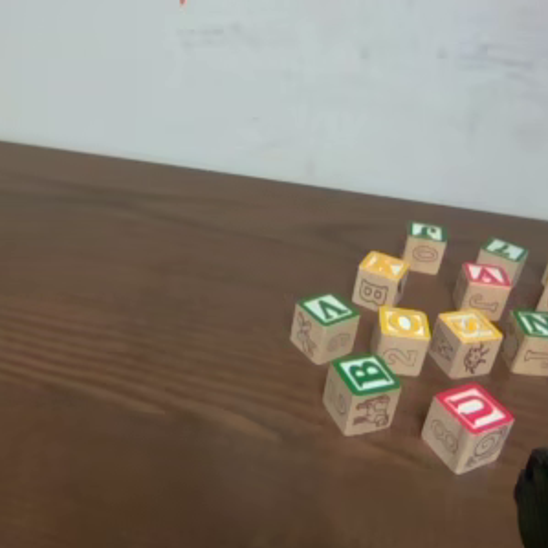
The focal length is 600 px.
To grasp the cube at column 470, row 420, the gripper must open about 4.4 centimetres.
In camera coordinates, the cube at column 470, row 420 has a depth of 30.0 centimetres.
